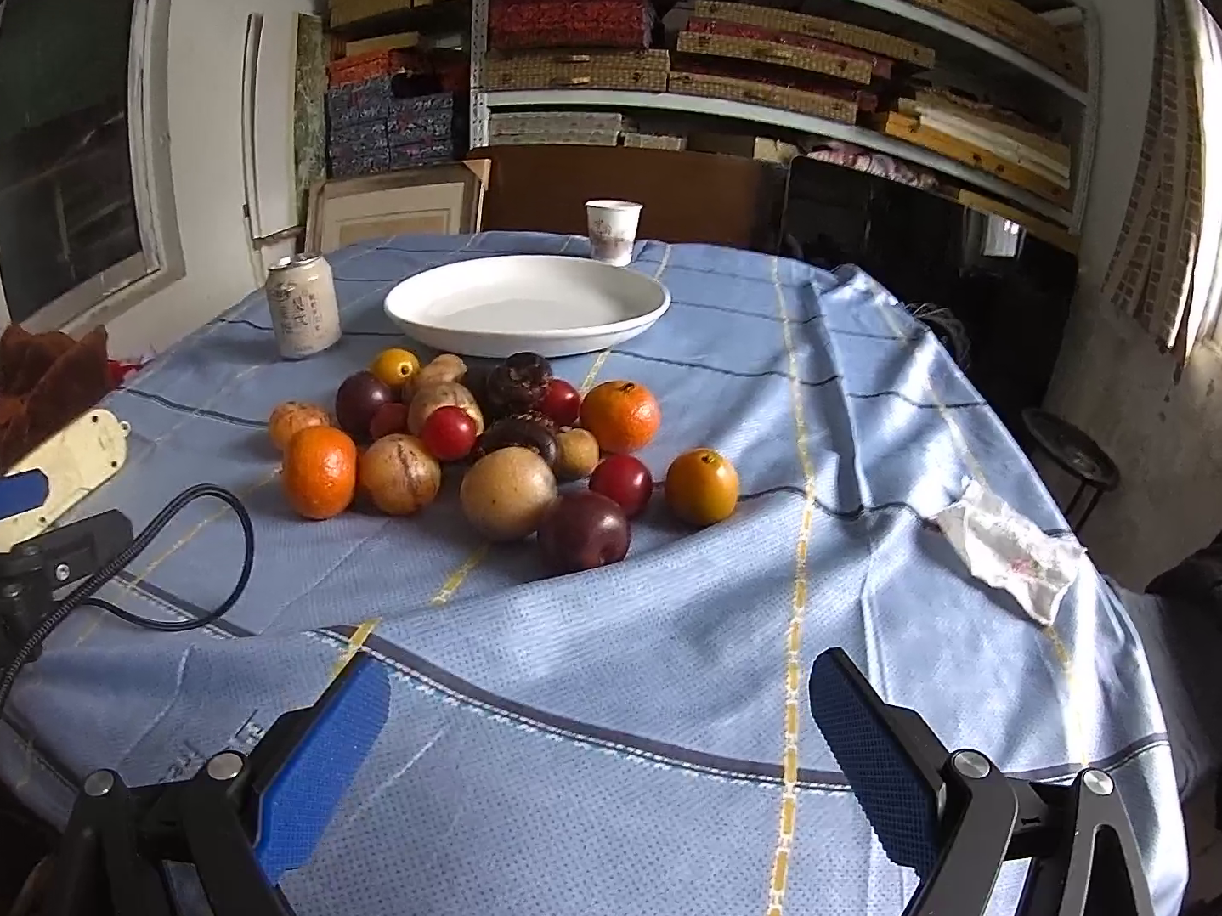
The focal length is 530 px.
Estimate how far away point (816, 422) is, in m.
0.354
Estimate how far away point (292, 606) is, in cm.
19.3
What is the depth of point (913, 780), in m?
0.063
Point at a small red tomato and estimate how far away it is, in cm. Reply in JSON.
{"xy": [620, 475], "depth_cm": 25.4}
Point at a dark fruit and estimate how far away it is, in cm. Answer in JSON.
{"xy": [587, 532], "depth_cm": 21.7}
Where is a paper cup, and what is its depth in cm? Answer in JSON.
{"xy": [610, 217], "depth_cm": 60.4}
